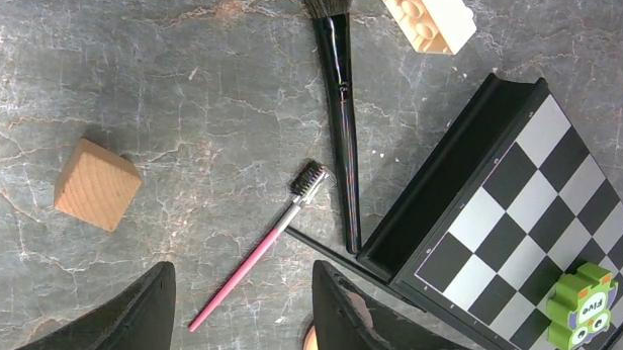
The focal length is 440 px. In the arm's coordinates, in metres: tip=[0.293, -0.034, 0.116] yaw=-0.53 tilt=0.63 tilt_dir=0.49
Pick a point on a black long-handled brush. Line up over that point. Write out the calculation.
Black long-handled brush: at (331, 27)
Spot straight below the gripper: (173, 185)
Error right in the picture ≈ 0.086 m
Error up in the picture ≈ 0.082 m
Picture right, in the arm's axes = (cos(yaw), sin(yaw)) = (cos(-0.53), sin(-0.53)) = (0.863, -0.506)
Picture up, in the arm's axes = (-sin(yaw), cos(yaw)) = (0.506, 0.863)
Move = error right × picture right + error up × picture up = 0.086 × (0.863, -0.506) + 0.082 × (0.506, 0.863) = (0.116, 0.027) m
Target = tip + move = (0.293, -0.034) + (0.116, 0.027) = (0.409, -0.007) m
Distance to move = √(0.116² + 0.027²) = 0.119 m
Lined up to begin with (within 0.02 m)? 0.119 ≥ 0.02, so no
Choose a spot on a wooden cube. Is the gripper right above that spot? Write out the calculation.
Wooden cube: at (99, 181)
Spot straight below the gripper: (173, 185)
Error right in the picture ≈ -0.040 m
Error up in the picture ≈ 0.015 m
Picture right, in the arm's axes = (cos(yaw), sin(yaw)) = (cos(-0.53), sin(-0.53)) = (0.863, -0.506)
Picture up, in the arm's axes = (-sin(yaw), cos(yaw)) = (0.506, 0.863)
Move = error right × picture right + error up × picture up = -0.040 × (0.863, -0.506) + 0.015 × (0.506, 0.863) = (-0.027, 0.033) m
Target = tip + move = (0.293, -0.034) + (-0.027, 0.033) = (0.266, -0.001) m
Distance to move = √((-0.027)² + 0.033²) = 0.043 m
Lined up (within 0.02 m)? 0.043 ≥ 0.02, so no
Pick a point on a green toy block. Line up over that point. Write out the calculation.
Green toy block: at (585, 292)
Spot straight below the gripper: (173, 185)
Error right in the picture ≈ 0.306 m
Error up in the picture ≈ -0.106 m
Picture right, in the arm's axes = (cos(yaw), sin(yaw)) = (cos(-0.53), sin(-0.53)) = (0.863, -0.506)
Picture up, in the arm's axes = (-sin(yaw), cos(yaw)) = (0.506, 0.863)
Move = error right × picture right + error up × picture up = 0.306 × (0.863, -0.506) + (-0.106) × (0.506, 0.863) = (0.210, -0.246) m
Target = tip + move = (0.293, -0.034) + (0.210, -0.246) = (0.503, -0.280) m
Distance to move = √(0.210² + (-0.246)²) = 0.323 m
Lined up to begin with (within 0.02 m)? 0.323 ≥ 0.02, so no
